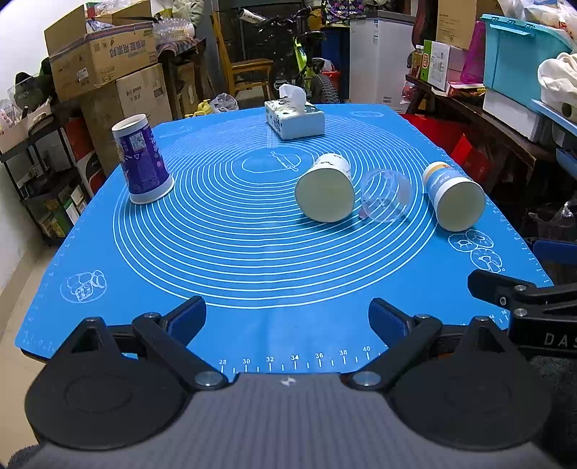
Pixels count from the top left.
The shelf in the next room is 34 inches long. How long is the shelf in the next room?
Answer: 34 inches
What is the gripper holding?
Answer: Nothing
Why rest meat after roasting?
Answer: Resting lets the juices settle back into the meat, so it stays moist when cut.
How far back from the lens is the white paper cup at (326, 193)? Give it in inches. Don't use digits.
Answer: Twelve inches
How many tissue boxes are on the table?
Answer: There is one tissue box on the table.
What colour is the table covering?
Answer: Blue
